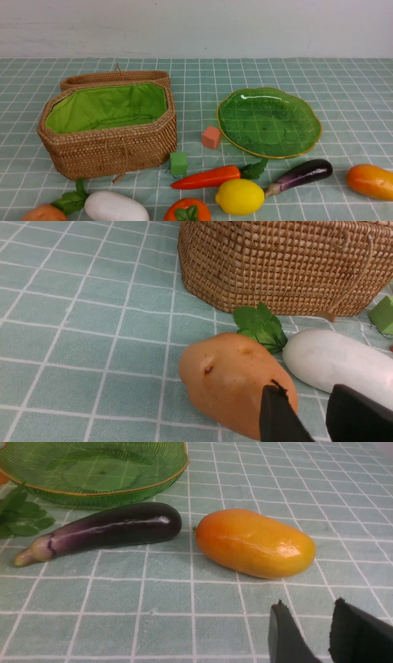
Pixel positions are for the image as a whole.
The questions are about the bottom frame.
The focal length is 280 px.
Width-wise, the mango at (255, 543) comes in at 6.3cm.
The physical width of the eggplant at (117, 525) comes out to 3.6cm.
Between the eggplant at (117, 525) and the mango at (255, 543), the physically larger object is the eggplant.
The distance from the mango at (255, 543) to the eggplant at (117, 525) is 14.1cm.
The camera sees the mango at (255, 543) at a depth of 26.1cm.
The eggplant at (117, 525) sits 28.6cm from the camera.
